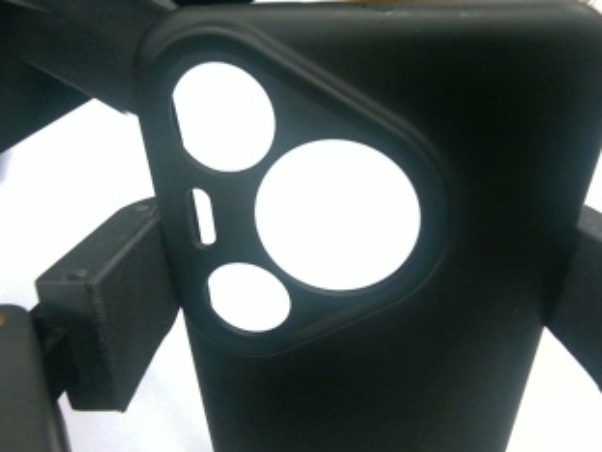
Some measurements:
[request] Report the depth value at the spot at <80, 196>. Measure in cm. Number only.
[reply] 33.8
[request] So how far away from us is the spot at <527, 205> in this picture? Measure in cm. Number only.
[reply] 6.9
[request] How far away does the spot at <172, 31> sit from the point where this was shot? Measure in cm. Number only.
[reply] 7.0
